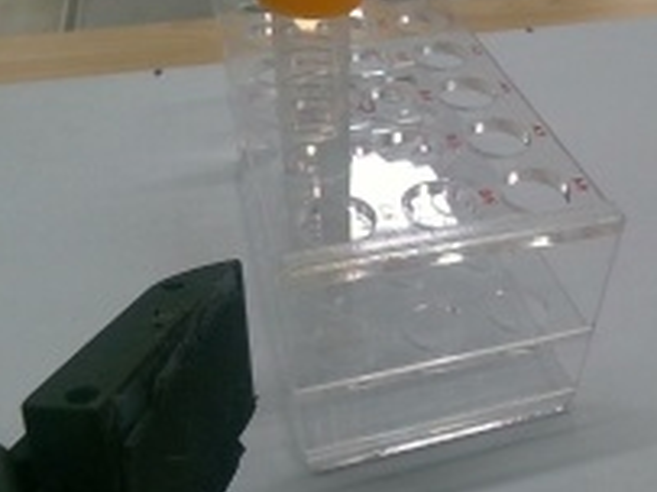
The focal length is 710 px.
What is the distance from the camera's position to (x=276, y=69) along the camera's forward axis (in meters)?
0.16

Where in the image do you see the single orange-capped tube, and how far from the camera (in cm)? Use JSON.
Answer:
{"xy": [309, 1], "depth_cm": 14.1}

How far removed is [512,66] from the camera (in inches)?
14.15

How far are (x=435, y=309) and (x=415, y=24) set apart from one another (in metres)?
0.11

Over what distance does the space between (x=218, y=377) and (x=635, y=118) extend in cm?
29.2

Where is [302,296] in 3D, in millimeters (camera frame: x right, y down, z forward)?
(-5, 11, 153)

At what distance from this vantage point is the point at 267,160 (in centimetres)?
18.1

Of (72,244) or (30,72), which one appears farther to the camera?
(30,72)

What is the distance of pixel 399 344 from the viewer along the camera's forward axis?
0.574 ft

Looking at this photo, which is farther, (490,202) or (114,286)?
(114,286)

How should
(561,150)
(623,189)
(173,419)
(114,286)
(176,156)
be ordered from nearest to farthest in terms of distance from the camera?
(173,419) < (561,150) < (114,286) < (623,189) < (176,156)

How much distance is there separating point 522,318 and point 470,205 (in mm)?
35

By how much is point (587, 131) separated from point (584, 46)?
86mm

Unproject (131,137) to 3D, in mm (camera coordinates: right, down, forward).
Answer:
(-82, -46, 321)

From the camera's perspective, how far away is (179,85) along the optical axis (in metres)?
0.35

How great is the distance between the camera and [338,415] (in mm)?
185

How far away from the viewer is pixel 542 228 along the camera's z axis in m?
0.15

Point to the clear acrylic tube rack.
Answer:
(438, 257)

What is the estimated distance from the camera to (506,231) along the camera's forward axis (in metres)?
0.15
